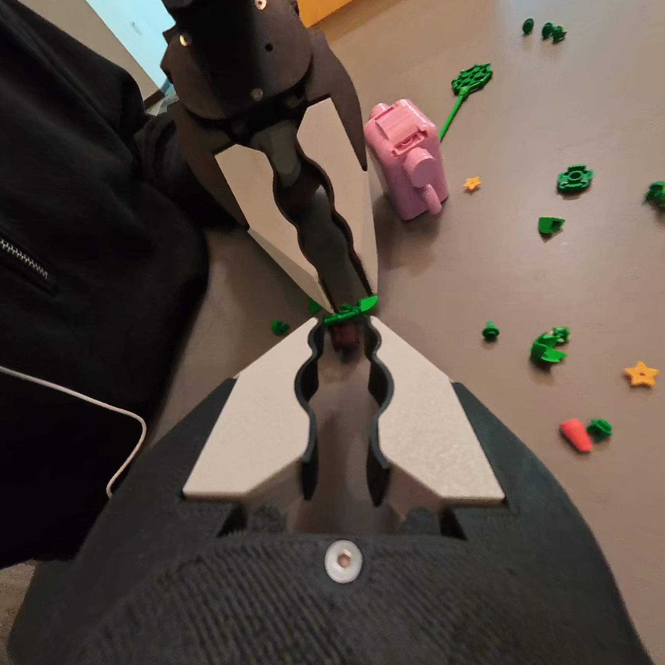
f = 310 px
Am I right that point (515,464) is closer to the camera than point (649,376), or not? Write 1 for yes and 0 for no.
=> 1
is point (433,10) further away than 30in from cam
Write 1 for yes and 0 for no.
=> 0
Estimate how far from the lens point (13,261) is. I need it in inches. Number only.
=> 7.3
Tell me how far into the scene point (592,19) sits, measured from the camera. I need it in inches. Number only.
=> 8.6
